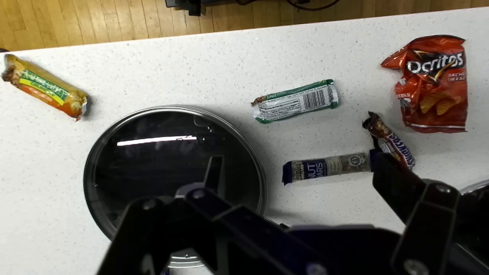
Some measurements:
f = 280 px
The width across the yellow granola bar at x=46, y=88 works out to 4 cm.
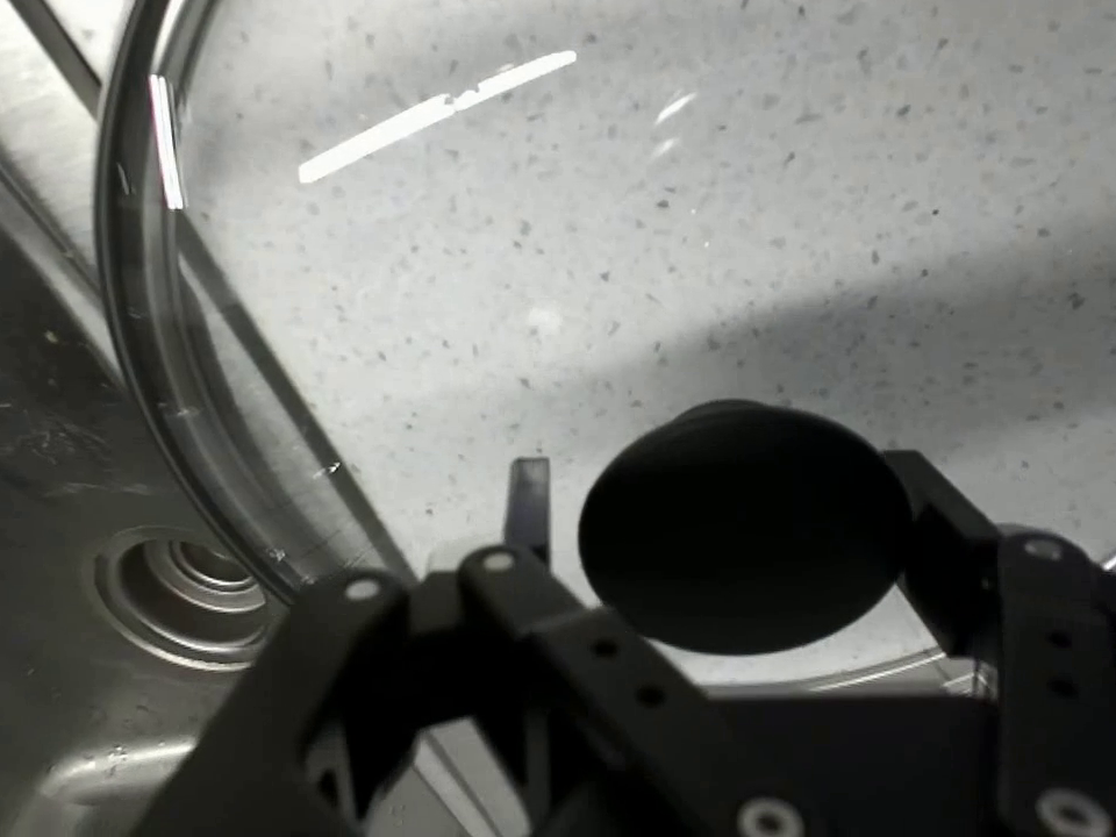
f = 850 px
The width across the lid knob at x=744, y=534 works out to 6 cm.
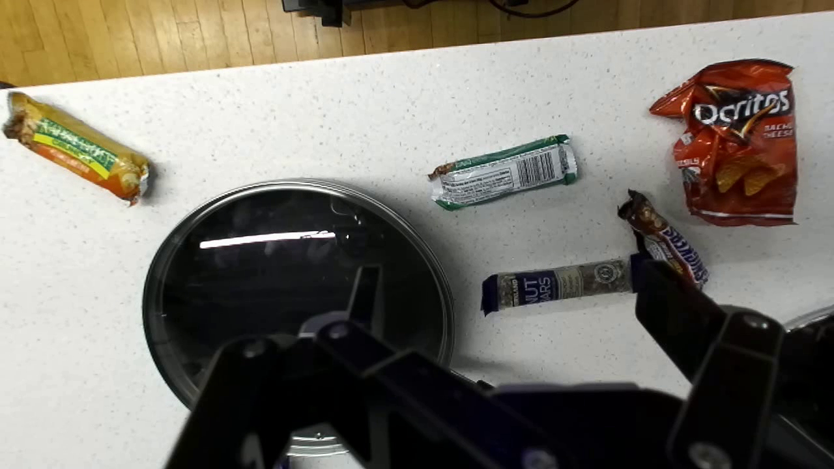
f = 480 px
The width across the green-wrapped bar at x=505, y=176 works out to 4 cm.
